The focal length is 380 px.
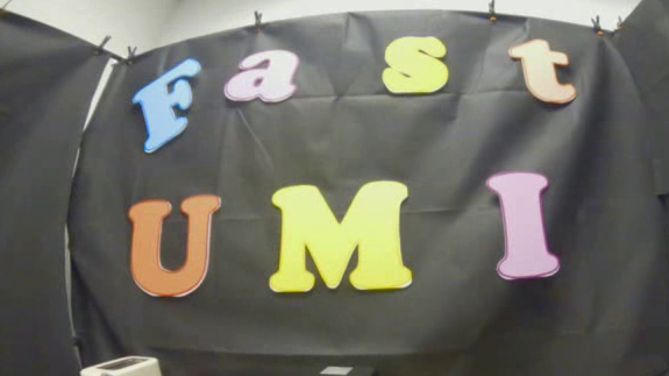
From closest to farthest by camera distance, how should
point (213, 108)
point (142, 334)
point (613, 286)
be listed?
point (613, 286) < point (142, 334) < point (213, 108)

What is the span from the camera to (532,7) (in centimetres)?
119.4

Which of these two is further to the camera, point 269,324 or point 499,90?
point 499,90

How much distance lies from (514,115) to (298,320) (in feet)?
2.877

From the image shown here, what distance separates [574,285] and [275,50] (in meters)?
1.237

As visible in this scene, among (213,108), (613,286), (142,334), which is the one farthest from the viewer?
(213,108)

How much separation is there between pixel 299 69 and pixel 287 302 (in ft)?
2.635

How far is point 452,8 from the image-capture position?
4.031ft

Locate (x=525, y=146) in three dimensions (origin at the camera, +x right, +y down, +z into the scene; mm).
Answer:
(523, -156, 954)

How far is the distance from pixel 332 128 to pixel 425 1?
73.8cm

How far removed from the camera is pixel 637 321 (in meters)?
0.684

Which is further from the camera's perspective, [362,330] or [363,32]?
[363,32]

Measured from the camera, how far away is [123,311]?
964 millimetres

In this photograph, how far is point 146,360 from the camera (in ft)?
2.750

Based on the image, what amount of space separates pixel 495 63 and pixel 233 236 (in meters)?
0.984

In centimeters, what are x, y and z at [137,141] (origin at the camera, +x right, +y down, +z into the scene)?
(-69.0, -21.9, 116.8)

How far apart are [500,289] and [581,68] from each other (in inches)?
35.46

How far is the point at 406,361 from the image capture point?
79.4 cm

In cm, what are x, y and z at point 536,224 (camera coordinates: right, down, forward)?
(51.6, 9.0, 85.4)

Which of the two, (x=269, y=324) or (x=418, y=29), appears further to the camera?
(x=418, y=29)

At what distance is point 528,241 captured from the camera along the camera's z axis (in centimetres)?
84.2

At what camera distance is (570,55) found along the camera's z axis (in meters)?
1.044

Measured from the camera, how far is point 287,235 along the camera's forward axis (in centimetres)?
97.2
